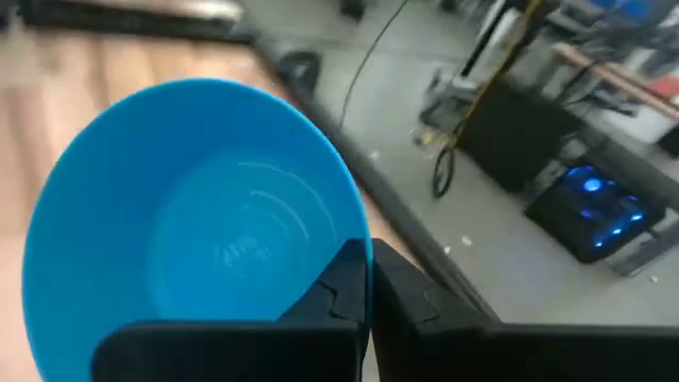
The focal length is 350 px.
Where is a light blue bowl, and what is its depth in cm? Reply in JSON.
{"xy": [198, 213], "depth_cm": 14.7}
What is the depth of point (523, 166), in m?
2.361
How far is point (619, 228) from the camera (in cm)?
207.0
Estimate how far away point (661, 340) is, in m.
0.035
